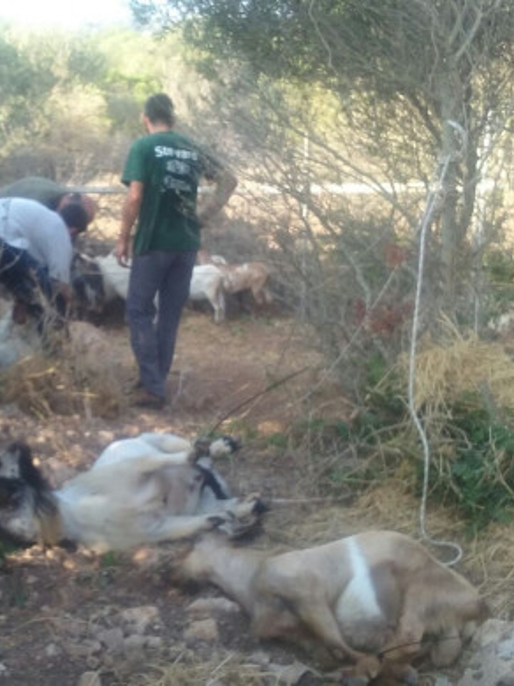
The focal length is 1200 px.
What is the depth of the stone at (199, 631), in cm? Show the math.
Endpoints: (183, 634), (219, 630)
Physical size ≈ 12.3 cm
Size in the image = √((219 - 183)² + (634 - 630)²) = 36 px
Depth = focal length · physical size / size in the image = 1200 · 12.3 / 36 = 410.0 cm
